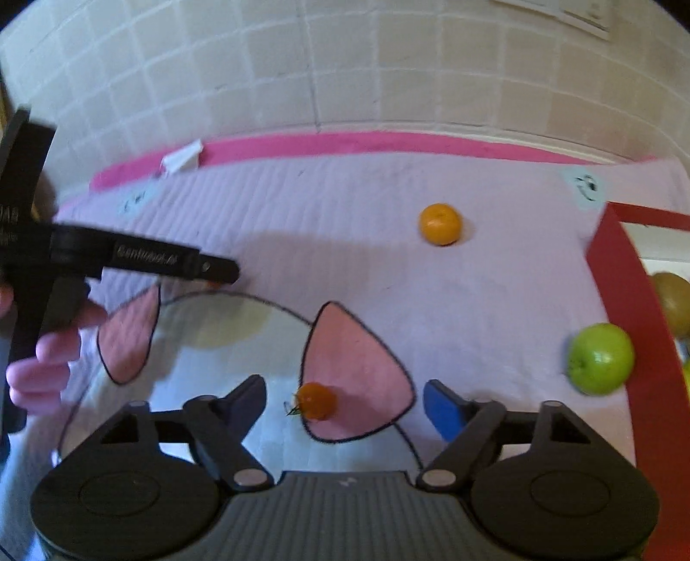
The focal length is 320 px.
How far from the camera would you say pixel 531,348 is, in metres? 0.219 m
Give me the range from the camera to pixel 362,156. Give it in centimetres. 36.8 cm
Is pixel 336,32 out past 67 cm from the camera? No
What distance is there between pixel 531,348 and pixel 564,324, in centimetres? 4.4 cm
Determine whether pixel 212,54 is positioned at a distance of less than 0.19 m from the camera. No
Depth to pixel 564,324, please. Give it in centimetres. 22.6 cm
